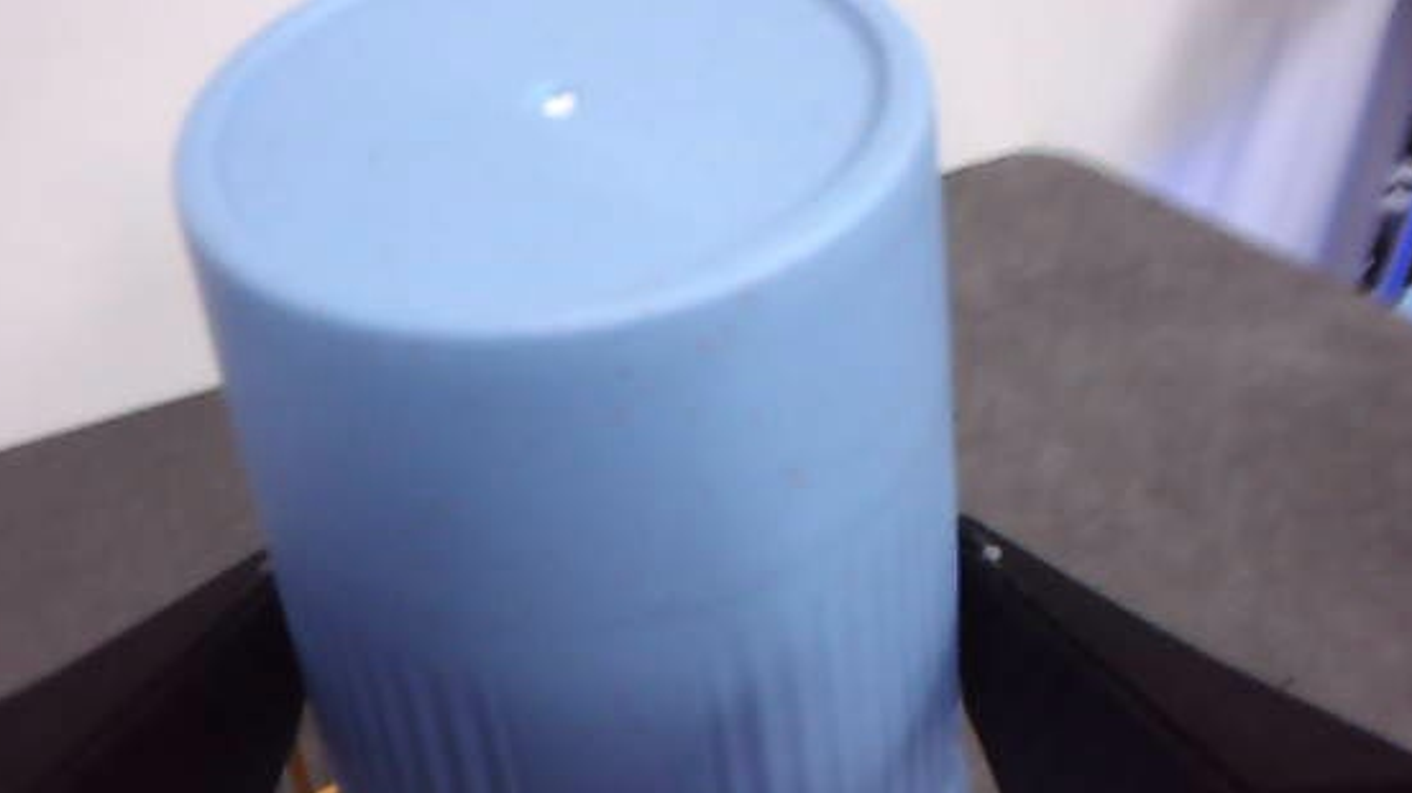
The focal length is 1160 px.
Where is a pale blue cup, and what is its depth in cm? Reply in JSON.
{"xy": [566, 228], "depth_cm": 7.8}
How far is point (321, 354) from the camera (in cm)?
7.6
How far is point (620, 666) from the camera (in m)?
0.084
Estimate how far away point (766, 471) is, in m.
0.080
